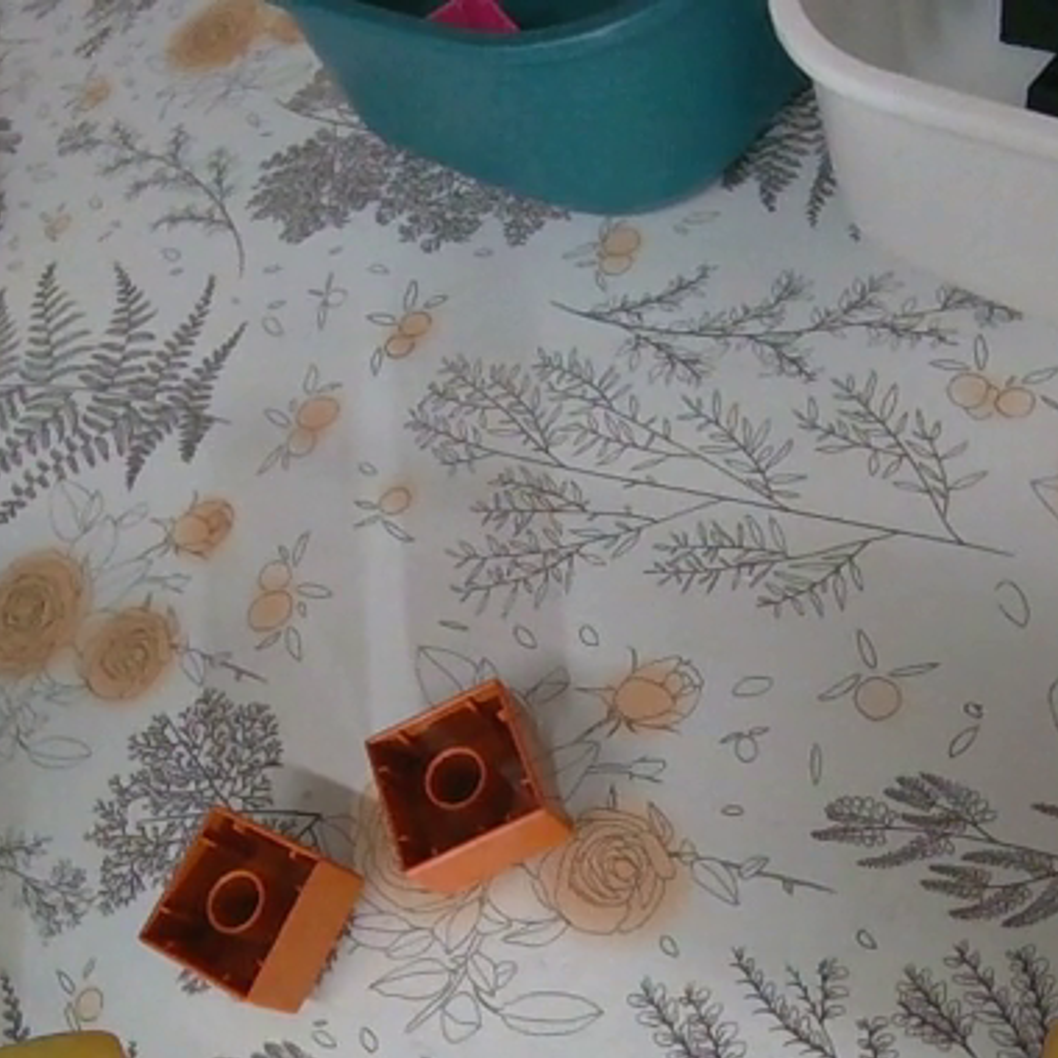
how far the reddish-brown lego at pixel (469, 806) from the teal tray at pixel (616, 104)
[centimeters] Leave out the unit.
16.6

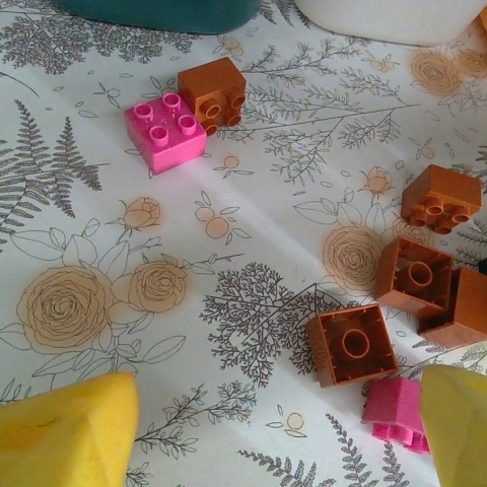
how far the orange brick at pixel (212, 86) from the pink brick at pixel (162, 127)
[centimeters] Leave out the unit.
3.4

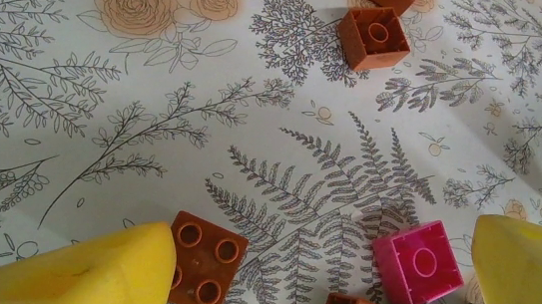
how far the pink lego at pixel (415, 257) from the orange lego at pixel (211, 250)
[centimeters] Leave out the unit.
9.5

